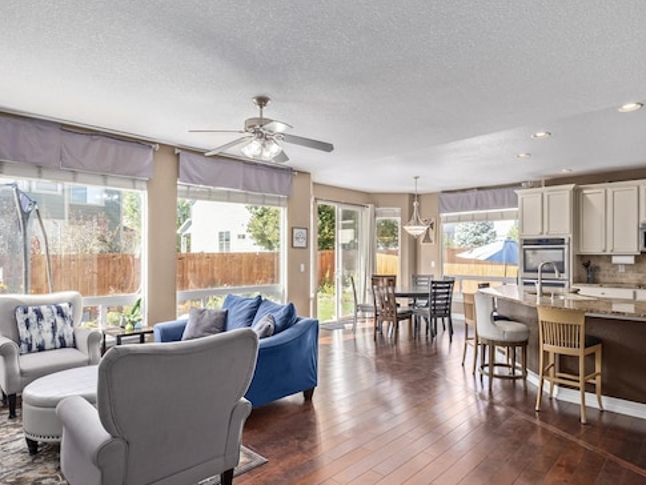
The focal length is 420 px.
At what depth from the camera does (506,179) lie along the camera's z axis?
7.16 meters

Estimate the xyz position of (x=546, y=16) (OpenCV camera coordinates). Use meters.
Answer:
(1.21, -1.21, 2.26)

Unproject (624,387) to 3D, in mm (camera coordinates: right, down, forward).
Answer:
(2550, 1225, 3409)

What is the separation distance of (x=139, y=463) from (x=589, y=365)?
3.67m

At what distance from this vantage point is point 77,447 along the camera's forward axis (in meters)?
1.95

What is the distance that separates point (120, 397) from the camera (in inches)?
69.5

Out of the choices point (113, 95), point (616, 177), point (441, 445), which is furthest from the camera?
point (616, 177)

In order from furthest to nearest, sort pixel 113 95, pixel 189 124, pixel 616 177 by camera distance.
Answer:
pixel 616 177, pixel 189 124, pixel 113 95

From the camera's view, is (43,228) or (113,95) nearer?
(113,95)

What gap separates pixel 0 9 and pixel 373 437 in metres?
3.46

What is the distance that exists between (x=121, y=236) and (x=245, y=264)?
174 cm

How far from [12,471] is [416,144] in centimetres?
454

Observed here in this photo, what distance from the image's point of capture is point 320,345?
5.96m

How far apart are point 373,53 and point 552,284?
530cm

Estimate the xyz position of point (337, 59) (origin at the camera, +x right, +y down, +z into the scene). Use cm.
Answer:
(10, -121, 282)

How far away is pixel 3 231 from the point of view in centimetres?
418

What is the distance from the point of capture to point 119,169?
15.4 feet

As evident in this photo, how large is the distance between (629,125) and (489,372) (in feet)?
9.34

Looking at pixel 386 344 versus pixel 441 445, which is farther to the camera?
pixel 386 344

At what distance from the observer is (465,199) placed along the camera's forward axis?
805 centimetres

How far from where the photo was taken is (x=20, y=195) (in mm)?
4251

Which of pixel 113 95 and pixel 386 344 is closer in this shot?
pixel 113 95

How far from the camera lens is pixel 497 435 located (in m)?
3.01
